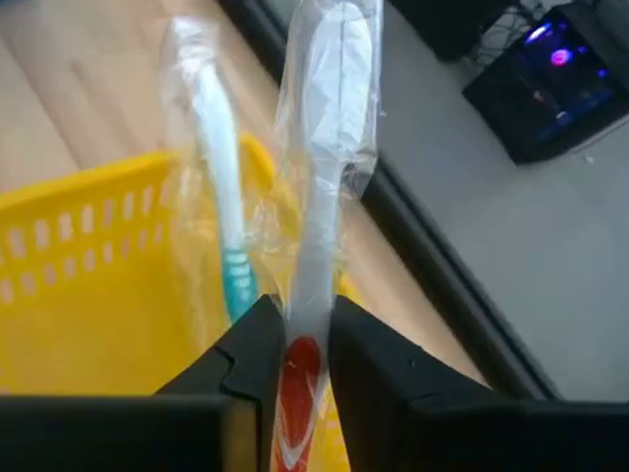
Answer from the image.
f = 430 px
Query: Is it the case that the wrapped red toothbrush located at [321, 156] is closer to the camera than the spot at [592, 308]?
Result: yes
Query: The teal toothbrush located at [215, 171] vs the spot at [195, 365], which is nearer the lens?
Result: The spot at [195, 365] is closer to the camera.
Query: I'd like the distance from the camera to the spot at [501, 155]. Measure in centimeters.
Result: Close to 205.5 centimeters.
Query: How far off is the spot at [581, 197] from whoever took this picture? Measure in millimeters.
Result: The depth is 2261 millimeters.
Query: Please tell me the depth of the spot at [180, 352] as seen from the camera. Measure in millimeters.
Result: Its depth is about 159 millimeters.
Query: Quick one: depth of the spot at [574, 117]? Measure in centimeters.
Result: The spot at [574, 117] sits about 174.9 centimeters away.
